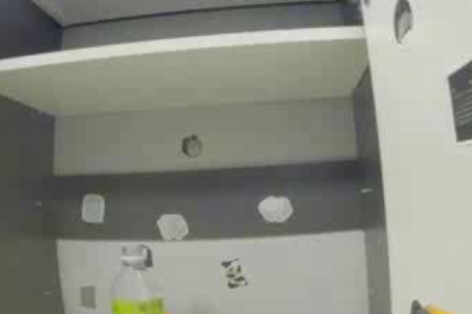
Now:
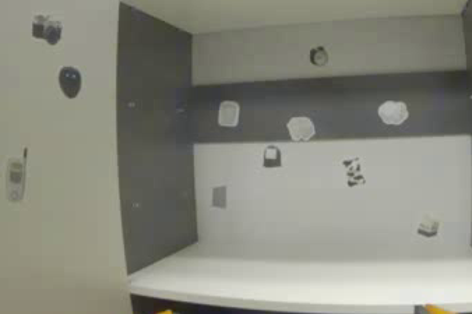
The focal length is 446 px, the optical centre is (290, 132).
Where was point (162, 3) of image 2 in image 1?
[18, 82]
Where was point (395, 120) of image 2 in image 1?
[278, 217]
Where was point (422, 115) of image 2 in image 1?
[307, 211]
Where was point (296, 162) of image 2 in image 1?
[169, 263]
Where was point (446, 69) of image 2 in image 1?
[333, 159]
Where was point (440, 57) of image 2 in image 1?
[326, 147]
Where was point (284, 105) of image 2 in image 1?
[154, 199]
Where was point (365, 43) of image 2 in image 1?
[243, 129]
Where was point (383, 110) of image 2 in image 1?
[264, 207]
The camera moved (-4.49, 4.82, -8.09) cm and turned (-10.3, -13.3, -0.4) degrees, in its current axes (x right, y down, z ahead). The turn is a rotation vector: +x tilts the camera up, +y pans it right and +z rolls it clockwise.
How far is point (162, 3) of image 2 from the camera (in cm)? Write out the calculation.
In image 1: (18, 82)
Lens distortion: too large to triangulate
Depth by eye ≈ 63.5 cm
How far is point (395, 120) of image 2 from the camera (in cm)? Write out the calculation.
In image 1: (278, 217)
Lens distortion: too large to triangulate
Depth by eye ≈ 78.7 cm
